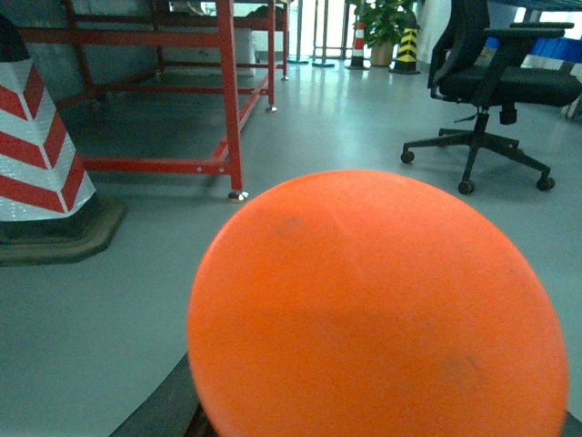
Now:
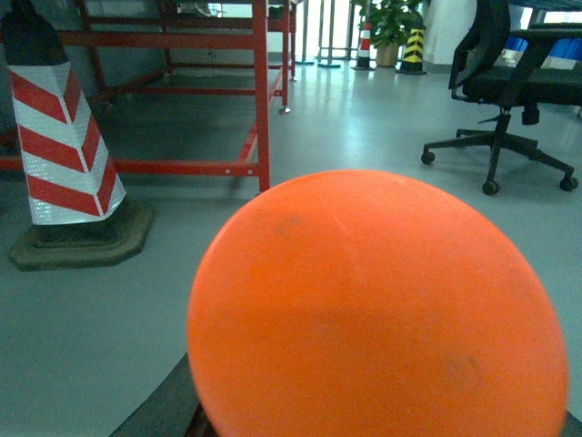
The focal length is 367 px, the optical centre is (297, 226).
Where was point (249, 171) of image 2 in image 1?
[220, 169]
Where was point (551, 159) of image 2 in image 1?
[529, 159]
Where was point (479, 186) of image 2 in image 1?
[456, 185]
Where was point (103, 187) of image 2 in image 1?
[68, 184]
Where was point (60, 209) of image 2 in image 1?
[23, 206]
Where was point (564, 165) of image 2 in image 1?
[541, 165]
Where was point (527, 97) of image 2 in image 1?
[503, 97]
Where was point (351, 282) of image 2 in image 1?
moved
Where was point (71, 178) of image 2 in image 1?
[33, 175]
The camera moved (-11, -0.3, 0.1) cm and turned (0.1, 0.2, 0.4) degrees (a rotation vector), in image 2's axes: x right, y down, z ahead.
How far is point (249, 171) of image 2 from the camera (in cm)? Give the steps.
In image 1: (220, 169)
Lens distortion: small
With the camera's turn undone = (220, 169) rotated by (-0.1, -0.2, -0.4) degrees = (218, 170)
Shift in x = 218 - 249 = -31 px
Pixels from centre = 218 - 297 = -79 px
Depth = (focal length * move right - pixels from centre * move ahead) / shift = (367 * (-11) - (-79) * 0.1) / (-31) = (-4037 - (-7.9)) / (-31) = -4029.1 / (-31) = 130.0 cm
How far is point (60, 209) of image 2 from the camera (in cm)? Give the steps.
In image 1: (23, 206)
Lens distortion: small
With the camera's turn undone = (23, 206) rotated by (-0.1, -0.2, -0.4) degrees = (21, 209)
Shift in x = 21 - 60 = -39 px
Pixels from centre = 21 - 297 = -276 px
Depth = (focal length * move right - pixels from centre * move ahead) / shift = (367 * (-11) - (-276) * 0.1) / (-39) = (-4037 - (-27.6)) / (-39) = -4009.4 / (-39) = 102.8 cm
